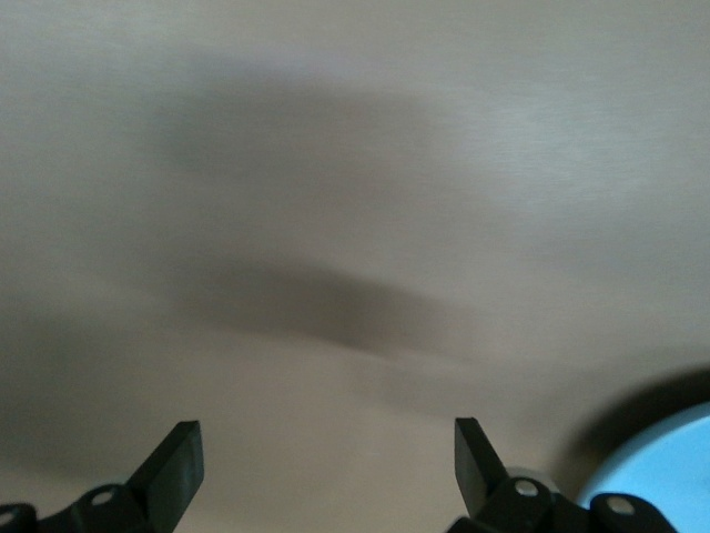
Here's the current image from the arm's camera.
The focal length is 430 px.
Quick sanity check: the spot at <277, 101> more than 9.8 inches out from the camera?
no
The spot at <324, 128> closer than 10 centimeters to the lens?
no
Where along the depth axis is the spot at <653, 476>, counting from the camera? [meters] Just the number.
0.224
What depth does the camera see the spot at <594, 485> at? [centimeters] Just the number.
20.7
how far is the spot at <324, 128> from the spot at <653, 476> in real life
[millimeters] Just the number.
245
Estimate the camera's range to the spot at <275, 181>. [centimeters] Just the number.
20.0
